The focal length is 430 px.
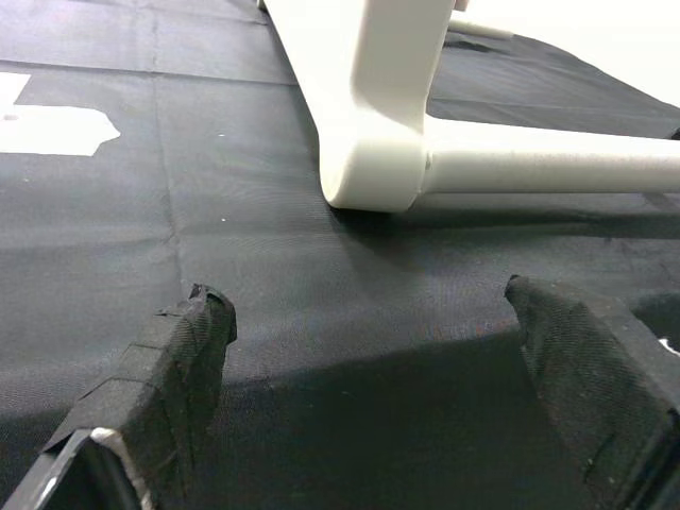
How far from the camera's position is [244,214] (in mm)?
210

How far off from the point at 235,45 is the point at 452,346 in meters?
0.36

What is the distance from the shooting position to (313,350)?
0.16 m

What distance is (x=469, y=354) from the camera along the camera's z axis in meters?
0.18

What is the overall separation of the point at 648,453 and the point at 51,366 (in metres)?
0.15

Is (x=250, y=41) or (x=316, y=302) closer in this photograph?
(x=316, y=302)

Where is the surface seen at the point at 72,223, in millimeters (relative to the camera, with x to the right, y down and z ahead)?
(-112, -13, 180)

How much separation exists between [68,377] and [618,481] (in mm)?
143

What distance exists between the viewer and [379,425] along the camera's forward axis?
0.15m

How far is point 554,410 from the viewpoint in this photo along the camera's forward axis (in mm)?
87

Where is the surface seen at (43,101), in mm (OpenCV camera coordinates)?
(-173, -89, 250)

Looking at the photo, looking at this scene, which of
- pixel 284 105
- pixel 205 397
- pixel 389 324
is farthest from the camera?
pixel 284 105

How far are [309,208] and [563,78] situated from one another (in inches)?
23.27

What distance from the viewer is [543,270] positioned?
228 mm

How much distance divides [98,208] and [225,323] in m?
0.13

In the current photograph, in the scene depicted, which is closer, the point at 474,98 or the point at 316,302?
the point at 316,302

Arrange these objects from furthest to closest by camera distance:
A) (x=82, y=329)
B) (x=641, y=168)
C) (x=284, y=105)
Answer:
1. (x=284, y=105)
2. (x=641, y=168)
3. (x=82, y=329)

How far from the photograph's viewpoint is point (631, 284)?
0.779 feet

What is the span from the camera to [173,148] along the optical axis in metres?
0.24

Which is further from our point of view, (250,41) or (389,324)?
(250,41)

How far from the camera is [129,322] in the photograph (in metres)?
0.15

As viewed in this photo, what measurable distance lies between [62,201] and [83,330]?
7.4 cm

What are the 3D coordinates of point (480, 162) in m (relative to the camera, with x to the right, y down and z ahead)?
(0.065, -0.044, 0.206)
